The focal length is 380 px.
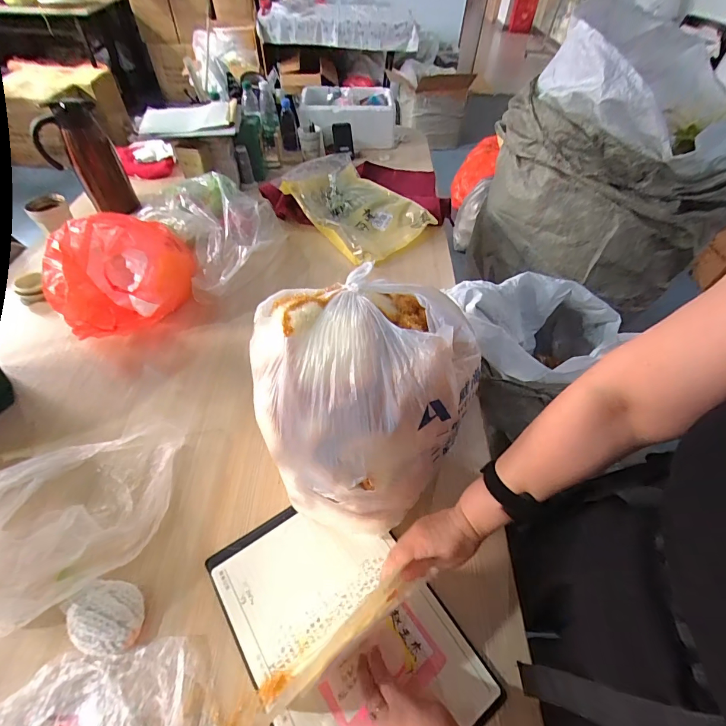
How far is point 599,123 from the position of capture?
1.098m

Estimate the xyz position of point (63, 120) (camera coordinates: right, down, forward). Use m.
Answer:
(-0.819, -0.664, 1.048)

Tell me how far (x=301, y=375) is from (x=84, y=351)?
0.638 m

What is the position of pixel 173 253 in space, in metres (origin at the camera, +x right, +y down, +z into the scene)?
(-0.417, -0.241, 0.844)

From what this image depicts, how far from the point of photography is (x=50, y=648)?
1.686 feet

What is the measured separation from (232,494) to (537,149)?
134.4 cm

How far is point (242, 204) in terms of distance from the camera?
41.86 inches

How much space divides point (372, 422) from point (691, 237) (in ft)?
4.439

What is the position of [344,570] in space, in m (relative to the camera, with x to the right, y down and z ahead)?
(-0.028, 0.309, 0.570)

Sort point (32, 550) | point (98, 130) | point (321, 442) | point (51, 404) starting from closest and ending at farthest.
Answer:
point (321, 442) < point (32, 550) < point (51, 404) < point (98, 130)

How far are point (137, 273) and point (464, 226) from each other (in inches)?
79.97

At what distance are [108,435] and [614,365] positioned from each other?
0.838 meters

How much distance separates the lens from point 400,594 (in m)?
0.423

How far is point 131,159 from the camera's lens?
4.790 feet

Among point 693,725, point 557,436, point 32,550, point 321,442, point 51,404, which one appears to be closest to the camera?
point 693,725

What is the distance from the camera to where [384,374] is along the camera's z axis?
1.457 ft

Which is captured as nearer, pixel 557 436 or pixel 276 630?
pixel 557 436

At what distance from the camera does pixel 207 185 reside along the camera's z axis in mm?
1096

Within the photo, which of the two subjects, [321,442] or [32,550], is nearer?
[321,442]

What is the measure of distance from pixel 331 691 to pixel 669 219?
57.43 inches

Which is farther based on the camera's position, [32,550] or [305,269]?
[305,269]

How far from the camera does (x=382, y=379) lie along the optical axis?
445mm

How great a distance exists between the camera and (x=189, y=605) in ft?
1.763
